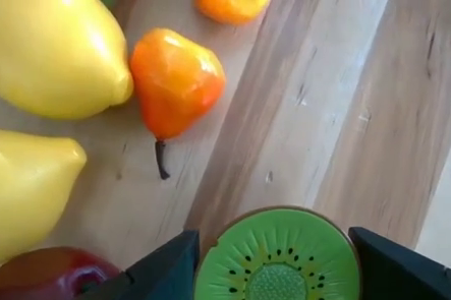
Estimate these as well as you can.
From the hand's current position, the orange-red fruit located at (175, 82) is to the left.
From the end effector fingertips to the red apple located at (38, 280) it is 0.071 m.
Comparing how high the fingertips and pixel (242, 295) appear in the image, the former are higher.
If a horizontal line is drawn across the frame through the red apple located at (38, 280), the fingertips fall above it.
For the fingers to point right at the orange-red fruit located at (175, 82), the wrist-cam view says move up.
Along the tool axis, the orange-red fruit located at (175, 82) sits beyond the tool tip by 0.010 m.
